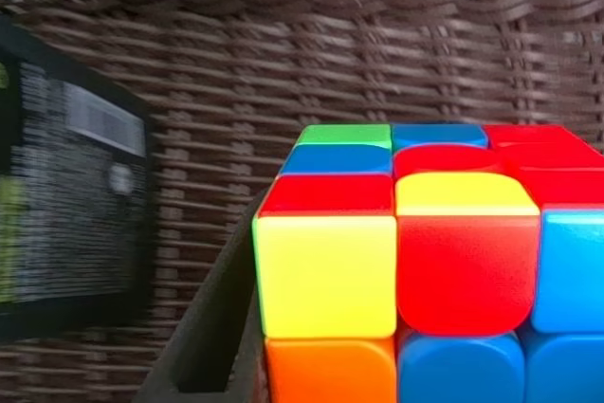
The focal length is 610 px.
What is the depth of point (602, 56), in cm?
18.3
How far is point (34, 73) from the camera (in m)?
0.12
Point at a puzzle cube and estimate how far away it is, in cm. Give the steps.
Location: (459, 371)
Edge pixels: (398, 386), (524, 390)
Apparent size = sqrt((524 - 398)^2 + (390 - 386)^2) = 126 px
Real size ≈ 2.0 cm
Depth = focal length * real size / apparent size = 610 * 2.0 / 126 = 9.7 cm
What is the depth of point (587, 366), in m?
0.09
